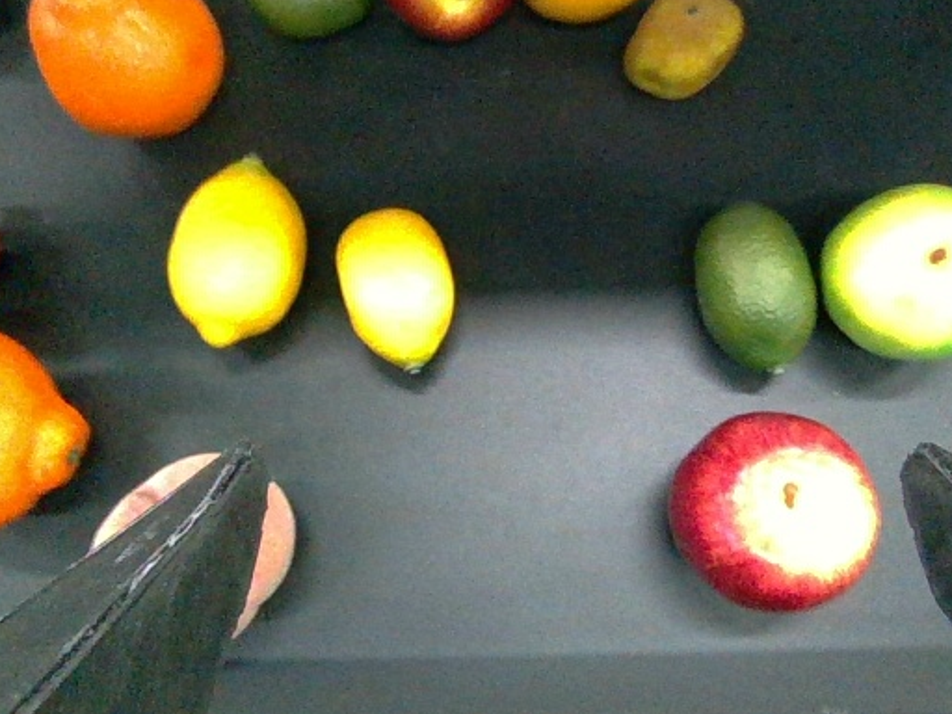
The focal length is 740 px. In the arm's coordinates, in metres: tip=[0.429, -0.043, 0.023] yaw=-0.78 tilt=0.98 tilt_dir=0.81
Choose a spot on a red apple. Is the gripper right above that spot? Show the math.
Red apple: at (772, 508)
Where the gripper would land: (546, 608)
Gap right in the picture ≈ 0.085 m
Gap up in the picture ≈ 0.031 m
Picture right, in the arm's axes = (cos(yaw), sin(yaw)) = (cos(-0.78), sin(-0.78)) = (0.711, -0.703)
Picture up, in the arm's axes = (-sin(yaw), cos(yaw)) = (0.703, 0.711)
Move = gap right × picture right + gap up × picture up = 0.085 × (0.711, -0.703) + 0.031 × (0.703, 0.711) = (0.082, -0.038) m
Target = tip + move = (0.429, -0.043) + (0.082, -0.038) = (0.511, -0.081) m
Length of the move = √(0.082² + (-0.038)²) = 0.090 m
Lined up (within 0.02 m)? 0.090 ≥ 0.02, so no
